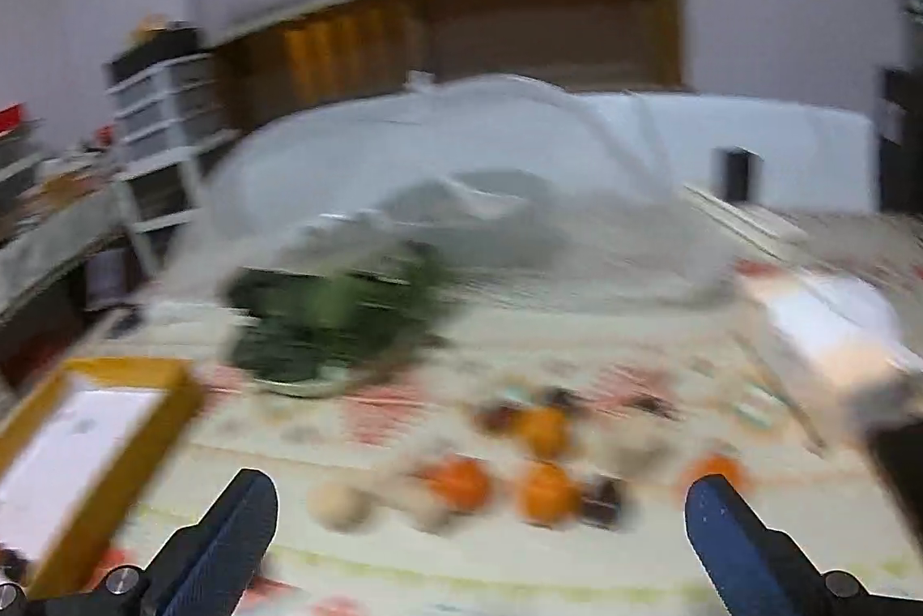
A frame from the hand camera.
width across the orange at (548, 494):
3.4 centimeters
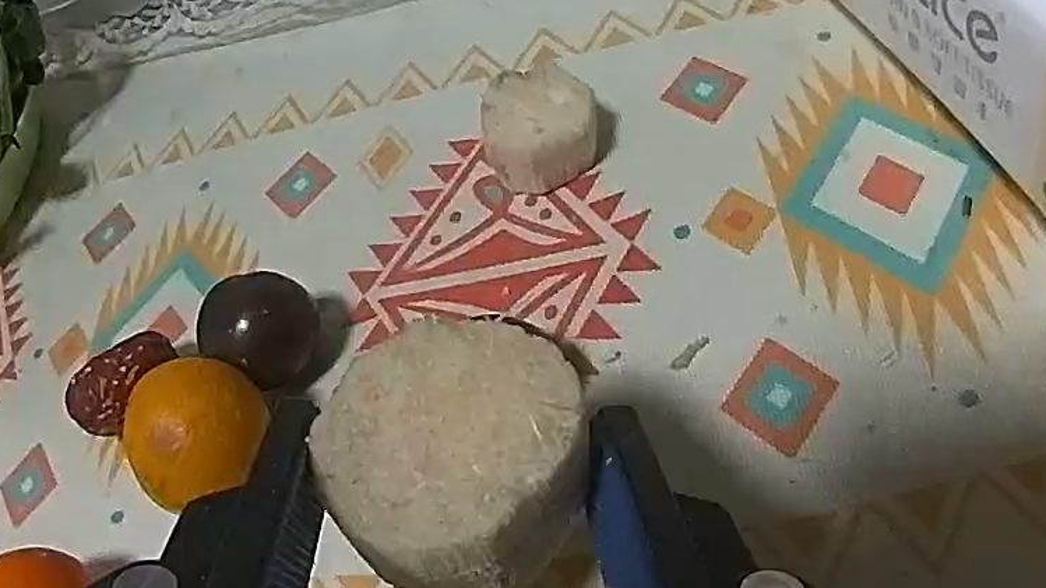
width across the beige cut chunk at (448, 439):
3.7 centimeters
